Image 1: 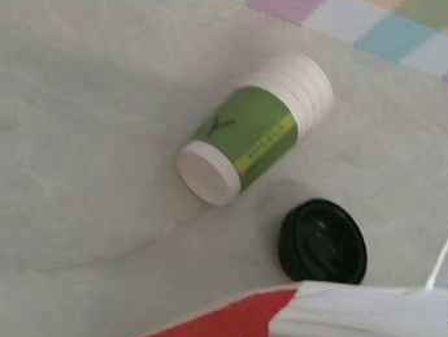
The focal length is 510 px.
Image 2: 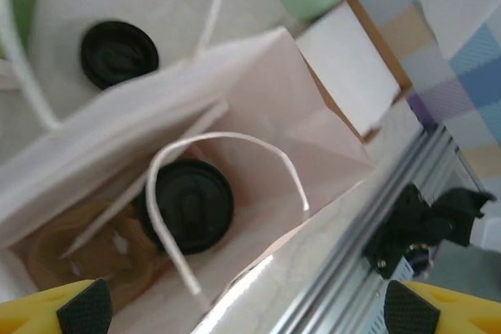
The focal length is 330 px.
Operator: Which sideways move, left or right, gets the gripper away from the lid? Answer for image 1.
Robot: left
